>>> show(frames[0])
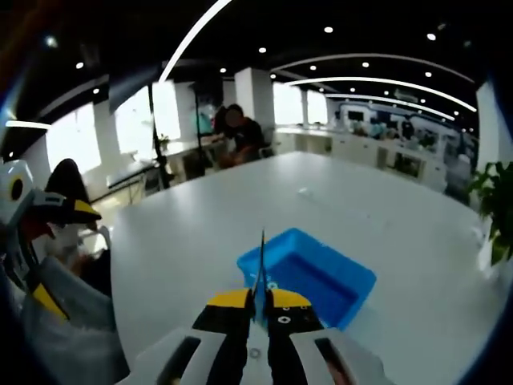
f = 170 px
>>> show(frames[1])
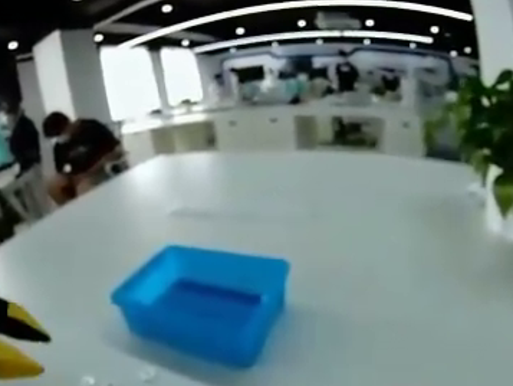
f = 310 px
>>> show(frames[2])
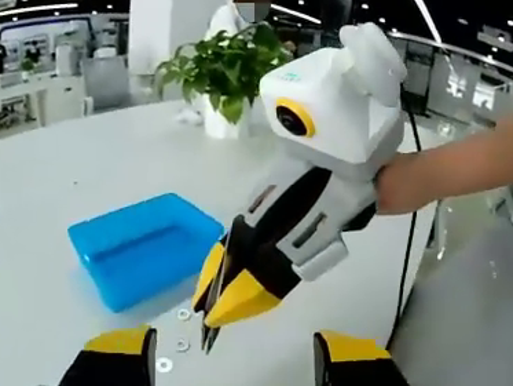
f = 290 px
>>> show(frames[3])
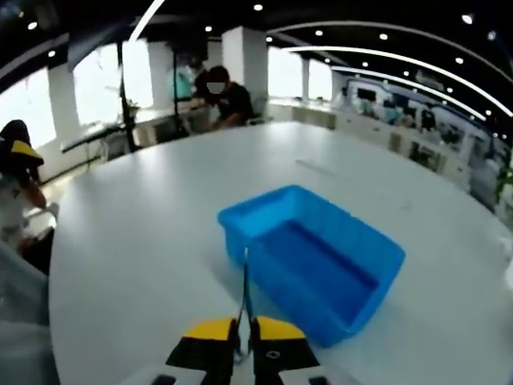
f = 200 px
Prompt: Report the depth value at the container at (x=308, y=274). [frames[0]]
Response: 0.266m.

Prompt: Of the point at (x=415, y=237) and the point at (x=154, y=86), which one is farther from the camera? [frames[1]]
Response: The point at (x=154, y=86).

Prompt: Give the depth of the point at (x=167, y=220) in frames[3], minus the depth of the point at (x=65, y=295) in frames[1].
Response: -0.095m.

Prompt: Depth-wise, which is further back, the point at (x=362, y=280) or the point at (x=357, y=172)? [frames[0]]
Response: The point at (x=357, y=172).

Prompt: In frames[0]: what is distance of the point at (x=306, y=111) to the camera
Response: 4.715m.

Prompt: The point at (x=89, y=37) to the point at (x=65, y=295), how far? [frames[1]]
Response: 4.266m.

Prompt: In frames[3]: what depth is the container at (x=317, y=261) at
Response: 0.219m.

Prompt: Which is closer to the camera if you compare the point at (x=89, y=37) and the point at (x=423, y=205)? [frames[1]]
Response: The point at (x=423, y=205).

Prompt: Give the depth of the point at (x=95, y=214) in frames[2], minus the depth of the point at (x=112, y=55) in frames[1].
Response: -3.879m.

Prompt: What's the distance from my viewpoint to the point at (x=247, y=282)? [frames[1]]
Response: 0.352m.

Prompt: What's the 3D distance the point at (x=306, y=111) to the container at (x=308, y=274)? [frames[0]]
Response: 5.603m.

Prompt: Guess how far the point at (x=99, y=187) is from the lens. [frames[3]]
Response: 0.385m.

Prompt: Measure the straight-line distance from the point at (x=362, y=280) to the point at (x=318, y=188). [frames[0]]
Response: 0.421m.

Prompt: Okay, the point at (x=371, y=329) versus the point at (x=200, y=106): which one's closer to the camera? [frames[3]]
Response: The point at (x=371, y=329).

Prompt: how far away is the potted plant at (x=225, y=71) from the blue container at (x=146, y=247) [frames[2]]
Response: 0.488m.

